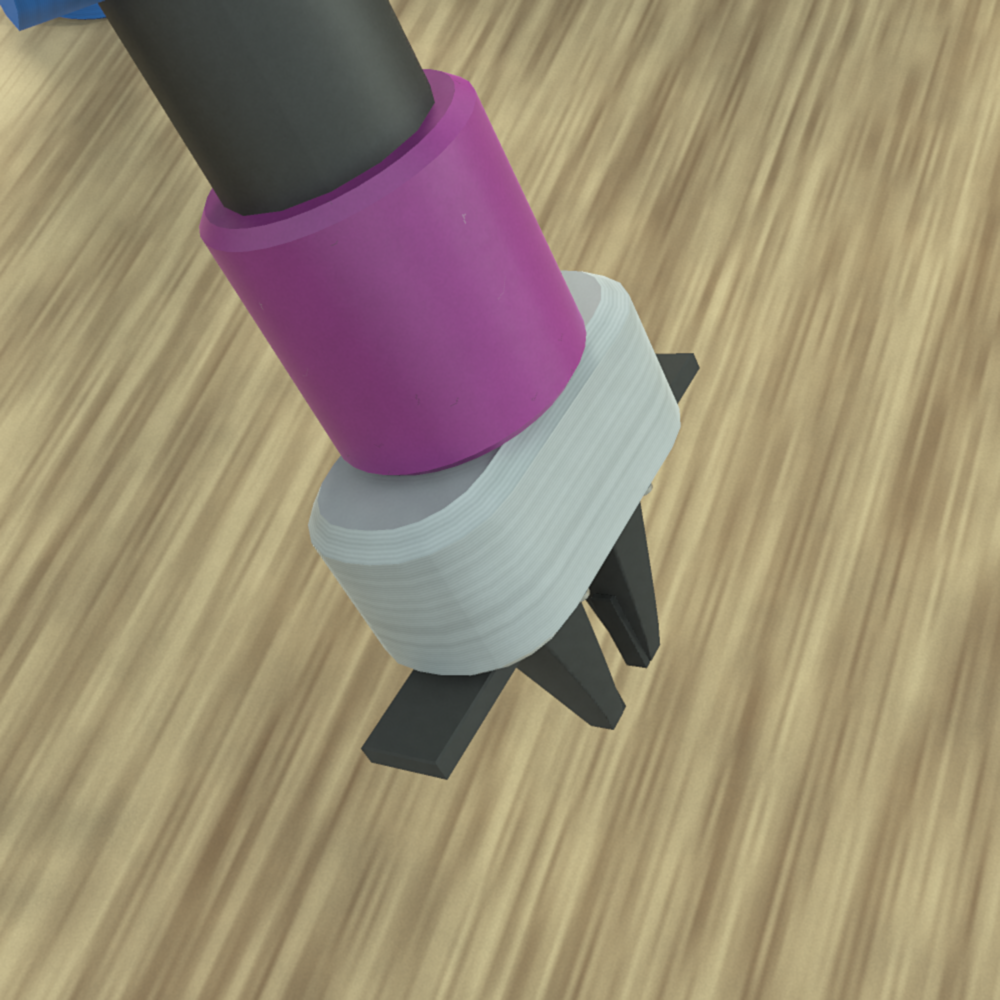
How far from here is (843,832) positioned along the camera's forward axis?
42.4 cm

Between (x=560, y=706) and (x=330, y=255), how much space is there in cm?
23.1

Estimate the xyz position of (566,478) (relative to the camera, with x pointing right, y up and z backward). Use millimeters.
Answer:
(14, 5, -289)

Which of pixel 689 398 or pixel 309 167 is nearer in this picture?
pixel 309 167

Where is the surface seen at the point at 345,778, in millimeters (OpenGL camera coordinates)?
(-49, -88, -432)

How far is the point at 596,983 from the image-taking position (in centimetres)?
40.2

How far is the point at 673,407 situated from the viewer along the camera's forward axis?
0.324 m

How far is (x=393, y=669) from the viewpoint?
0.450m

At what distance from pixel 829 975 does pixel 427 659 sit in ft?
0.622

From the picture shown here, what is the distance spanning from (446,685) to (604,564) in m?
0.059

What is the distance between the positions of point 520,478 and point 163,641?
0.715 ft

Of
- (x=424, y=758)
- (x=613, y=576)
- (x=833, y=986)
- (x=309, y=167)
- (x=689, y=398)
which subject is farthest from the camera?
(x=689, y=398)

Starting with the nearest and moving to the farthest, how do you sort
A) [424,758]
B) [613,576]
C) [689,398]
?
1. [424,758]
2. [613,576]
3. [689,398]

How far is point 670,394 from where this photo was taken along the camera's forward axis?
1.067 ft

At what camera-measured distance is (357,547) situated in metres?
0.278

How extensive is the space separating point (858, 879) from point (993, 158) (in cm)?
30.5

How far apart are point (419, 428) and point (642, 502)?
0.220m

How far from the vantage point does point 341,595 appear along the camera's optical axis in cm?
46.3

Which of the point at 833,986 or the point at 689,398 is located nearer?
the point at 833,986

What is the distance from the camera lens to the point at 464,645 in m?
0.286

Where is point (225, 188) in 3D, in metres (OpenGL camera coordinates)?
(-0.051, 0.058, -0.254)

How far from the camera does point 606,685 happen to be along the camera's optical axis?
33.9 cm
